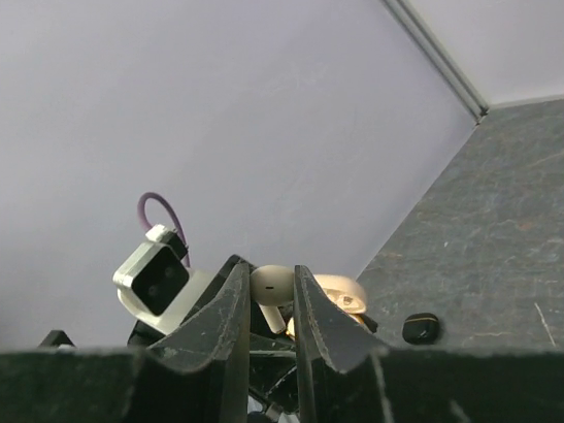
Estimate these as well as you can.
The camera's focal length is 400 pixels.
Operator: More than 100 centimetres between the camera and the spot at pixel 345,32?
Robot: Nope.
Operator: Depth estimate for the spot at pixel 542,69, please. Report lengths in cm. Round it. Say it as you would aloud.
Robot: Seventy-one centimetres.
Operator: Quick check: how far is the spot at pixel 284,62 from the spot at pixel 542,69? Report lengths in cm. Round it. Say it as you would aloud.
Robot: Forty-six centimetres.
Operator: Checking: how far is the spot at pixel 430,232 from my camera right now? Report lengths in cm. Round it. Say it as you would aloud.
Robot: Seventy-two centimetres.
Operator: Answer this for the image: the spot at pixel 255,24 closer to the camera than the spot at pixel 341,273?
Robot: Yep.
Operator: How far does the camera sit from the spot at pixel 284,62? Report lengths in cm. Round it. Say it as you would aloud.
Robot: Seventy-eight centimetres.
